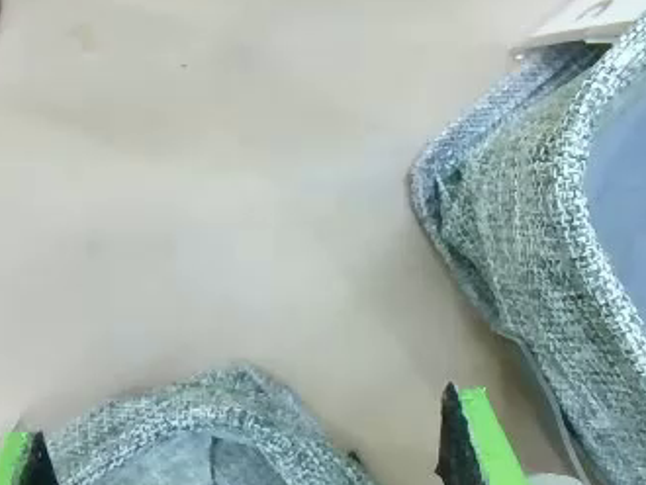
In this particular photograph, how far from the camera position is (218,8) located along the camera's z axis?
0.258 m

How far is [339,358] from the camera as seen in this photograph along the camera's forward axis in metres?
0.247

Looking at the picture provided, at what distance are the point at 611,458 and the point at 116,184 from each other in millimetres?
190

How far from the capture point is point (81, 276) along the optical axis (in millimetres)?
250

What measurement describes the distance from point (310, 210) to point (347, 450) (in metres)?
0.086

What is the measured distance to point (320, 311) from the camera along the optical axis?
0.248 metres

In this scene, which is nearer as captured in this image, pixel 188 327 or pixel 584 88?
pixel 584 88

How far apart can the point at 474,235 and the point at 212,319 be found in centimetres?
9.8

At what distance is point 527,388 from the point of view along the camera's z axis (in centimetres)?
24.5

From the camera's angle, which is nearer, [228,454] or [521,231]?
[521,231]

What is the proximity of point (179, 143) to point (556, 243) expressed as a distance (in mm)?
156

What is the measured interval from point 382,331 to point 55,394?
0.400 feet

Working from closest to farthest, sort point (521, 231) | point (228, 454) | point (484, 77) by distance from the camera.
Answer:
point (521, 231) → point (228, 454) → point (484, 77)

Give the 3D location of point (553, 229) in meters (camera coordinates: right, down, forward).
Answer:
(0.047, -0.003, 0.140)

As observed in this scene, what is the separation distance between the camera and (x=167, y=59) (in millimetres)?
257

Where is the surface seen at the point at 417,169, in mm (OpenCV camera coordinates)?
(34, -26, 251)

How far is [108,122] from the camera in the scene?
255 millimetres

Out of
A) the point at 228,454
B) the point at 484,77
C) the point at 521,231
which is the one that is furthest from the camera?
the point at 484,77

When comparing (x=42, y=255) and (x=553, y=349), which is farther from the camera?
(x=42, y=255)

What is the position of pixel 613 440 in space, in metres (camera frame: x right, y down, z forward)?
(0.076, 0.050, 0.169)

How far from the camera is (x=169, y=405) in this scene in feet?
0.595

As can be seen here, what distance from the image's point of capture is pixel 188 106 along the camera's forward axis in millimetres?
255

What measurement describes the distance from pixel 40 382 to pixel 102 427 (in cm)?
7.0
